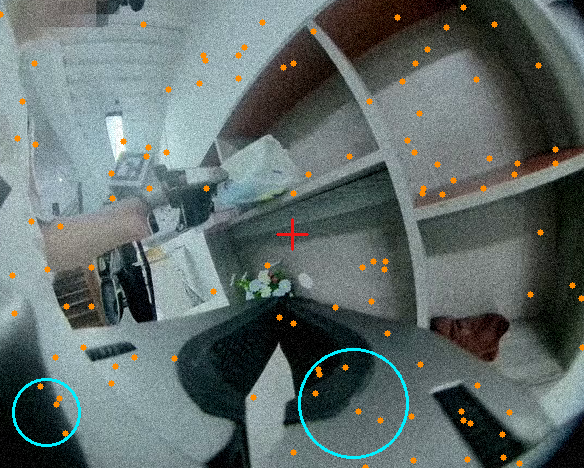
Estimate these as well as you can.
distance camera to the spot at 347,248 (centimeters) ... 35.1
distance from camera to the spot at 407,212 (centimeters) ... 14.7
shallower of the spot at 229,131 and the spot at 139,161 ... spot at 139,161
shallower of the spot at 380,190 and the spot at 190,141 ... spot at 380,190
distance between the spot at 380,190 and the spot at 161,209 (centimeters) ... 35.7
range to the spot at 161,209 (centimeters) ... 20.0
